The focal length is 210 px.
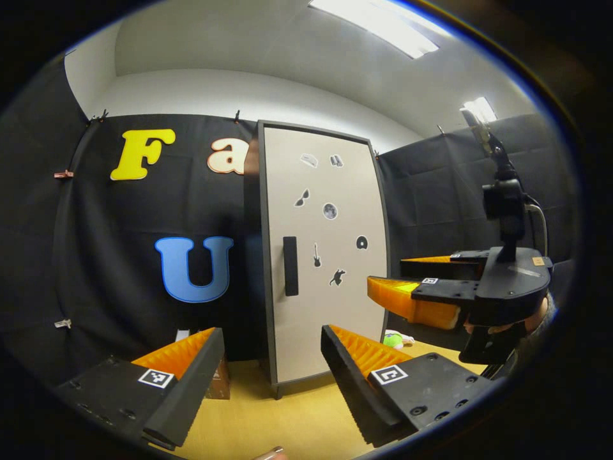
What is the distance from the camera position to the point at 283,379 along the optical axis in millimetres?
429

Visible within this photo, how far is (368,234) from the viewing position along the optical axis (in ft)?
1.860

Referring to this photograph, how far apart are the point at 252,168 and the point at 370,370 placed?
23.67 inches

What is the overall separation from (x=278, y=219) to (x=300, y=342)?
362 mm

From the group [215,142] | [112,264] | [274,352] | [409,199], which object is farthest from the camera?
[409,199]

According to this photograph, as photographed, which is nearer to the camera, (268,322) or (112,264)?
(268,322)

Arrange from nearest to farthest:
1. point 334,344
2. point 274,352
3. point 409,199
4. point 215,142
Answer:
point 334,344 < point 274,352 < point 215,142 < point 409,199

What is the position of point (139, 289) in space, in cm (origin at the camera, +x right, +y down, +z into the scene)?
(-65.5, 27.6, 58.3)

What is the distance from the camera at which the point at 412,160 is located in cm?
137.2

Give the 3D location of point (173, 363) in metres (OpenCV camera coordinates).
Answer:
(-0.068, 0.086, 0.071)

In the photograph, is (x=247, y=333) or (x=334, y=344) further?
(x=247, y=333)

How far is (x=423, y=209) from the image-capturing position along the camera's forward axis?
128.6cm

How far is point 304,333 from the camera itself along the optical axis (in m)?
0.464

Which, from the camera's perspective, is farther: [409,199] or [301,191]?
[409,199]

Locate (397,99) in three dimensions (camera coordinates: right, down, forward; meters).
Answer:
(1.049, -1.524, 1.574)

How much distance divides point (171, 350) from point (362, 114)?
2.138 meters

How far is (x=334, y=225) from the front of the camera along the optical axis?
0.531m

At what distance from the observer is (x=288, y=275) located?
43.5cm

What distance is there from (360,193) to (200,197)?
0.653 metres

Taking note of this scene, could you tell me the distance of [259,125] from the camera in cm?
50.1

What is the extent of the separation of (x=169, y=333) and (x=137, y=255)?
0.407 meters

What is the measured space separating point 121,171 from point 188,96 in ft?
2.224

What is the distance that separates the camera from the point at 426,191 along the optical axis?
128.4cm
